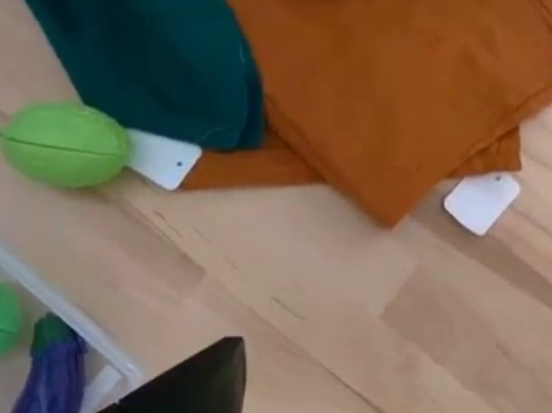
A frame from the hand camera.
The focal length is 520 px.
Q: Relative to the hand, does the orange cloth near (410, 68) fall on the left or right?
A: right
Q: How far would my fingertips travel in a straight line to get to the green fruit near (64, 143)?
A: approximately 264 millimetres
Q: How deep is the orange cloth near (410, 68) relative to the fingertips, in the gripper's pointing direction?
A: approximately 278 millimetres
Q: To get the orange cloth near (410, 68) straight ahead of the gripper, up or down in its camera view?
A: up
